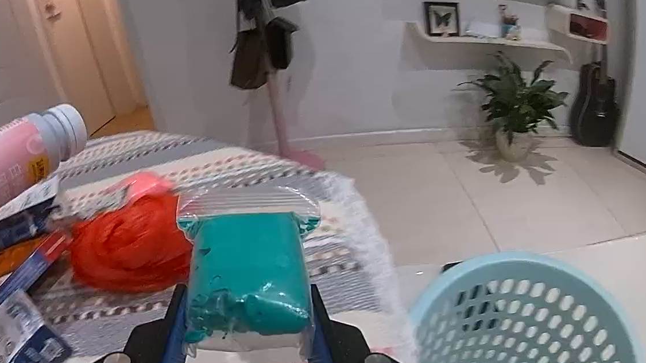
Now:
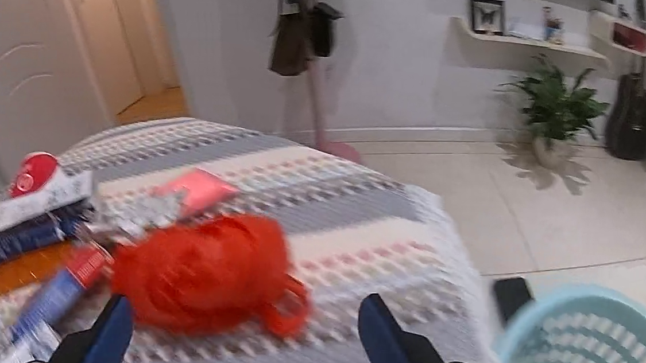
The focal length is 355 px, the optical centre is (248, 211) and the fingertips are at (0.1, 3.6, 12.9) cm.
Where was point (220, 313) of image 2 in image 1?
[149, 273]
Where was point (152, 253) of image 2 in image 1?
[95, 226]
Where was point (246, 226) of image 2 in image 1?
[160, 199]
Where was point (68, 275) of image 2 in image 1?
[38, 255]
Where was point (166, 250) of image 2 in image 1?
[104, 222]
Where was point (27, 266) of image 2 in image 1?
[7, 259]
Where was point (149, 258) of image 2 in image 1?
[92, 229]
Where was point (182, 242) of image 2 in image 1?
[115, 215]
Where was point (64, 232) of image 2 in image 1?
[36, 227]
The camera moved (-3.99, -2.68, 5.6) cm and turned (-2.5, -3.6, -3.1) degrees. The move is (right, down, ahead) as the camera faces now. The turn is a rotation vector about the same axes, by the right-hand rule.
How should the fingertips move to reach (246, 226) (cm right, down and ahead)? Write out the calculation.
Same point in image 1: (160, 199)
Lens distortion: small
Without the rotation = (160, 199) rotated by (2.5, 3.6, 3.1) degrees = (184, 180)
Shift in x = 184 - 246 = -62 px
Pixels from centre = 184 - 248 = -64 px
Depth = (focal length * move right - pixels from centre * move ahead) / shift = (355 * (-3.99) - (-64) * 5.6) / (-62) = (-1416.45 - (-358.4)) / (-62) = -1058.05 / (-62) = 17.1 cm
Right of the camera = (x - centre x) * depth / focal length = (246 - 248) * 17.1 / 355 = -0.1 cm
Down from the camera = (y - centre y) * depth / focal length = (226 - 211) * 17.1 / 355 = 0.7 cm
From the fingertips = (right, down, depth) - fingertips = (-0.1, 0.7, 17.1) - (0.1, 3.6, 12.9) = (-0.2, -2.9, 4.2) cm
Between the fingers? no
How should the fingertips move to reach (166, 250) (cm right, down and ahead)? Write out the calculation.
Same point in image 1: (104, 222)
Lens distortion: small
Without the rotation = (104, 222) rotated by (2.5, 3.6, 3.1) degrees = (129, 199)
Shift in y = 199 - 250 = -51 px
Pixels from centre = 199 - 211 = -12 px
Depth = (focal length * move down - pixels from centre * move ahead) / shift = (355 * (-2.68) - (-12) * 5.6) / (-51) = (-951.4 - (-67.2)) / (-51) = -884.2 / (-51) = 17.3 cm
Right of the camera = (x - centre x) * depth / focal length = (166 - 248) * 17.3 / 355 = -4.0 cm
Down from the camera = (y - centre y) * depth / focal length = (250 - 211) * 17.3 / 355 = 1.9 cm
From the fingertips = (right, down, depth) - fingertips = (-4.0, 1.9, 17.3) - (0.1, 3.6, 12.9) = (-4.1, -1.7, 4.4) cm
Between the fingers? no
